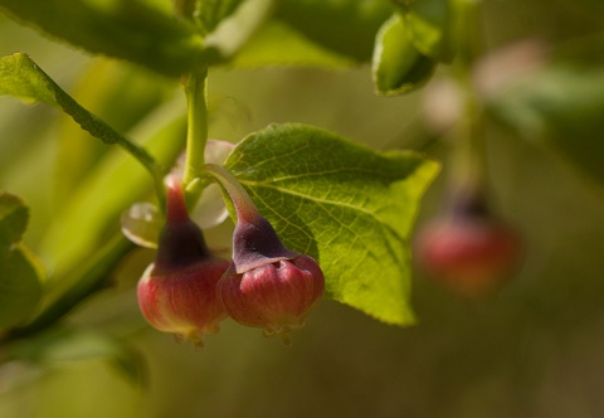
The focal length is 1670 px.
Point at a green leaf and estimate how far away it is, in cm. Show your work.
Location: (339, 210)
Edge pixels: (263, 130), (412, 321)
Span in pixels = √((412 − 263)² + (321 − 130)²) = 242 px
True span ≈ 1.4 cm
Distance = focal length × true span / span in pixels = 1670 × 1.4 / 242 = 9.7 cm
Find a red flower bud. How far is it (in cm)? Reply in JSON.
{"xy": [183, 277], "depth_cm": 9.2}
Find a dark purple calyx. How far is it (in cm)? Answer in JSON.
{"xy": [179, 234], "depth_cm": 9.3}
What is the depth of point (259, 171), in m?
0.09
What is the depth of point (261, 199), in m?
0.10
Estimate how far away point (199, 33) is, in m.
0.10
